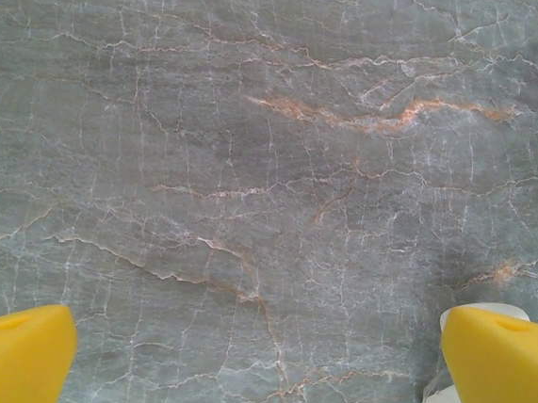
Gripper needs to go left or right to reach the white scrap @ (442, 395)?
Going by the photo, right.

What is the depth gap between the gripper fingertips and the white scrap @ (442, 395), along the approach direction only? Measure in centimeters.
The white scrap @ (442, 395): 6.6 cm.

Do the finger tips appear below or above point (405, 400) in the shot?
The finger tips appear above point (405, 400) in the shot.

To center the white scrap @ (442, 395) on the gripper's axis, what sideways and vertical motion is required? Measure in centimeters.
The gripper should go 10.3 cm to the right and 12.2 cm down.

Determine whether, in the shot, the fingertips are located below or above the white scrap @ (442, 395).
The fingertips appear above the white scrap @ (442, 395) in the shot.

